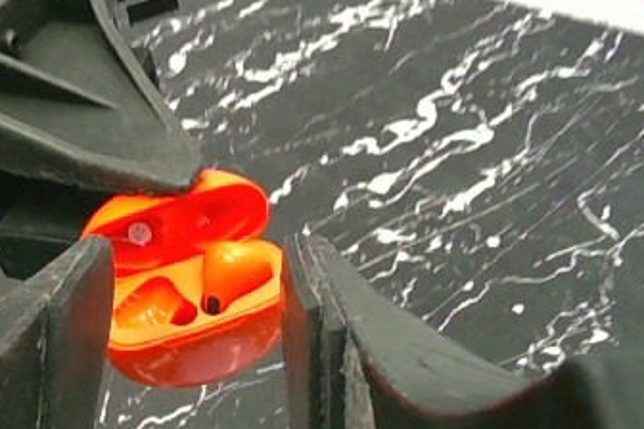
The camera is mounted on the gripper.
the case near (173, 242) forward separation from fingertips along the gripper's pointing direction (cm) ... 2.0
